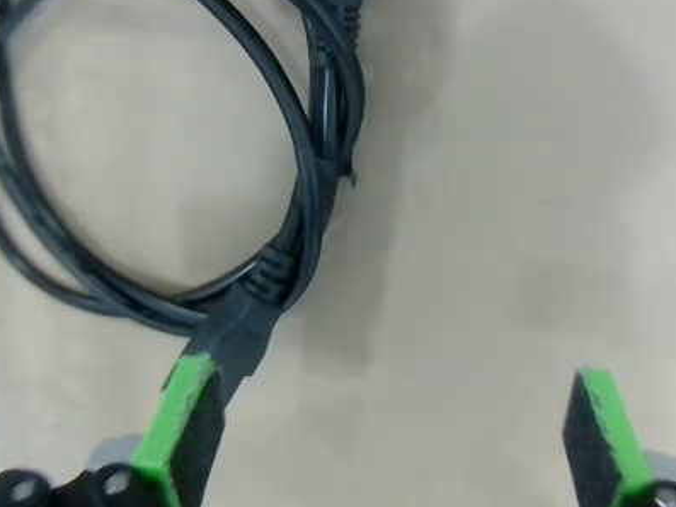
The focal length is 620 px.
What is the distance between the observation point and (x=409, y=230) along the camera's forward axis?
0.203m

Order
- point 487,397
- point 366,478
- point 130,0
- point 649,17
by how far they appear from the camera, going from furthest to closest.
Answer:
1. point 366,478
2. point 487,397
3. point 130,0
4. point 649,17

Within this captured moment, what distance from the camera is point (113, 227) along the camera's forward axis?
0.224 meters

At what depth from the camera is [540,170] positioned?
0.188 meters

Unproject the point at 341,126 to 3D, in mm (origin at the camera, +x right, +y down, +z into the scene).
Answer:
(1, -38, 184)

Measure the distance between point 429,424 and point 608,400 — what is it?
0.120m

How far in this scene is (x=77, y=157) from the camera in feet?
0.713

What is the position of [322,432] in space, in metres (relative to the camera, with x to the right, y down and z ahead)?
(-0.007, 0.070, 0.236)

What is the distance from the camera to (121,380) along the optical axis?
0.809ft

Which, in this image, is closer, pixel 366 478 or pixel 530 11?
pixel 530 11

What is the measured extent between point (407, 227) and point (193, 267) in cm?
8.0

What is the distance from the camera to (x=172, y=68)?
200mm

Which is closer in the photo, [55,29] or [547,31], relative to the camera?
[547,31]

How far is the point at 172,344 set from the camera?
23.5 cm

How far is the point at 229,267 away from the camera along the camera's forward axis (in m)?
0.220

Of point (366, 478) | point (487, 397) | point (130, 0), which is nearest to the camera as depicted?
point (130, 0)

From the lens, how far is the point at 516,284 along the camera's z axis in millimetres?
202

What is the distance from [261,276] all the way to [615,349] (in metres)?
0.125

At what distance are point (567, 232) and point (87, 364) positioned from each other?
0.198 m

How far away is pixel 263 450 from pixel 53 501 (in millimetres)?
160

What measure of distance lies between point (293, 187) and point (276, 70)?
1.43 inches

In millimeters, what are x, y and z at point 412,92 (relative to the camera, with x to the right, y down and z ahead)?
(23, -50, 188)
